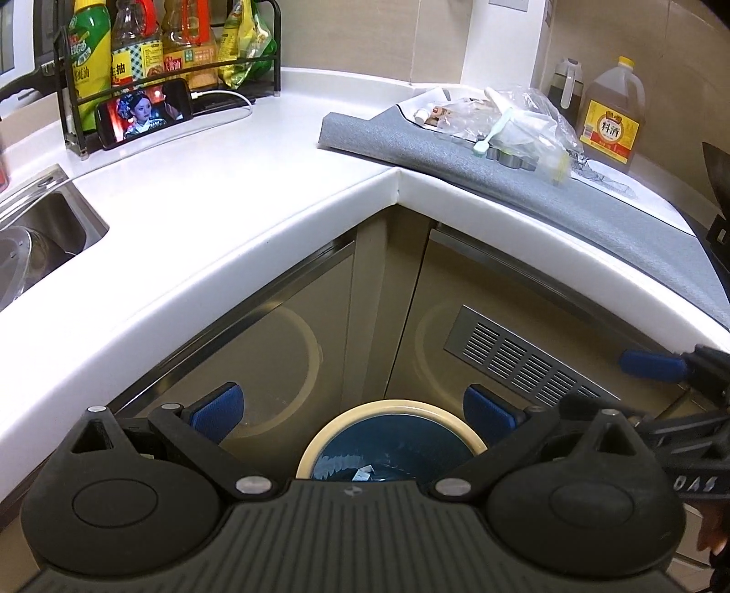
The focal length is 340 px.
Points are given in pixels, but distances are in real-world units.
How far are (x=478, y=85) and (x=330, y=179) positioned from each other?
53.1cm

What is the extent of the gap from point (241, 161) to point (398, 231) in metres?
0.188

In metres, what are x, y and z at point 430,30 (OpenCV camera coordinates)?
(0.123, -0.453, 0.412)

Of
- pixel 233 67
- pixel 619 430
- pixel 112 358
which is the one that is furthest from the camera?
pixel 233 67

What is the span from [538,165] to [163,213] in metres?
0.418

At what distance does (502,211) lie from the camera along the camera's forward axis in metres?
0.268

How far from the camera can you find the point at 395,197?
323mm

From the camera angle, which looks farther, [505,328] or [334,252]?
[505,328]

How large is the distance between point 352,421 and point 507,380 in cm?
22.5

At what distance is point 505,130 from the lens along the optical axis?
0.382m

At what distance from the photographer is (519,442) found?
0.246 feet

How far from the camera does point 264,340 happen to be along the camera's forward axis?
11.05 inches

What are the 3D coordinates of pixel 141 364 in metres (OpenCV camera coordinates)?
(-0.121, 0.033, 0.163)

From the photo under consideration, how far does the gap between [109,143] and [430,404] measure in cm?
62.6

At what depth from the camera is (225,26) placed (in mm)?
460

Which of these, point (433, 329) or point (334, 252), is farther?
point (433, 329)

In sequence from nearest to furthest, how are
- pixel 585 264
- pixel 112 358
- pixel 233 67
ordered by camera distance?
1. pixel 112 358
2. pixel 585 264
3. pixel 233 67

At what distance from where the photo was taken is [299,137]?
0.370 m

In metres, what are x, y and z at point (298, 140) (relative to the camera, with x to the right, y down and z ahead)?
(-0.067, -0.191, 0.356)

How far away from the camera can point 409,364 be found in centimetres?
49.9

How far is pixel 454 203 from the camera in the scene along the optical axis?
29.2cm

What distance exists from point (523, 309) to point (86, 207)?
18.04 inches

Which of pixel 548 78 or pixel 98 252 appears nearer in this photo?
pixel 98 252
